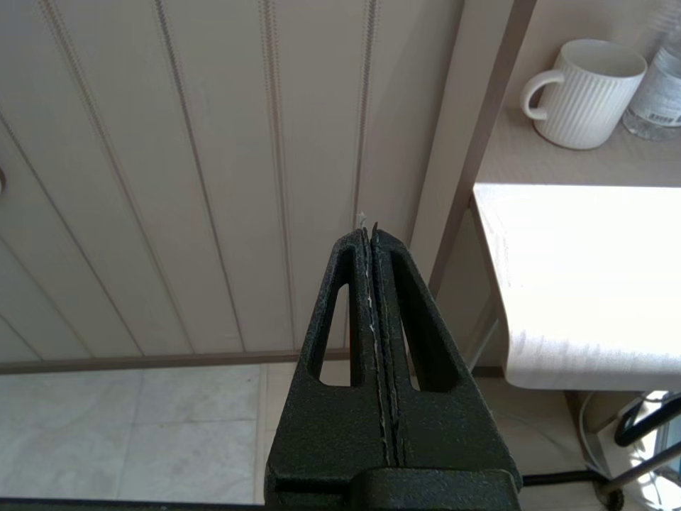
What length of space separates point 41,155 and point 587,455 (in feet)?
4.062

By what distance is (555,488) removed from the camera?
102.5cm

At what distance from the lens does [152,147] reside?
67.7cm

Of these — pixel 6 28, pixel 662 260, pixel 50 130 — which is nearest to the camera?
pixel 662 260

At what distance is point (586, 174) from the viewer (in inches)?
20.95

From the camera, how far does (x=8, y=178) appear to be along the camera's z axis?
702mm

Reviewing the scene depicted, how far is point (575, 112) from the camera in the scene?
53.3 centimetres

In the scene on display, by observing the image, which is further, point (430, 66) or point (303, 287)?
point (303, 287)

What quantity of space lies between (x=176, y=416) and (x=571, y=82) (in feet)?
3.381

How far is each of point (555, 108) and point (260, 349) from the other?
2.793ft

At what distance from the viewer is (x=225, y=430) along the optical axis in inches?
41.77

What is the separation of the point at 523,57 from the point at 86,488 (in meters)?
1.158

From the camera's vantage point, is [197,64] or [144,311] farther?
[144,311]

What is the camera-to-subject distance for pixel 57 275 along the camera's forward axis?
88.2 centimetres

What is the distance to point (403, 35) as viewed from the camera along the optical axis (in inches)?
22.66

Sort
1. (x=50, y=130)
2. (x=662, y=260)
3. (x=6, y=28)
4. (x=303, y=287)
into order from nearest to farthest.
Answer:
(x=662, y=260)
(x=6, y=28)
(x=50, y=130)
(x=303, y=287)

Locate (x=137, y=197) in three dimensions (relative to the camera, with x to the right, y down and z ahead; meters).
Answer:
(-0.333, -0.094, 0.746)

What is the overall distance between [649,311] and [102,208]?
2.513ft

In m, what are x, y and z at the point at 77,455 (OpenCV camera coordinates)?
(-0.603, 0.459, 1.026)

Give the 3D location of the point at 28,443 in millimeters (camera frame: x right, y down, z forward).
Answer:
(-730, 441, 1044)

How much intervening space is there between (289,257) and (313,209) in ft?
0.448

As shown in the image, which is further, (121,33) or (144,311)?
(144,311)

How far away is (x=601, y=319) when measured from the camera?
1.346ft
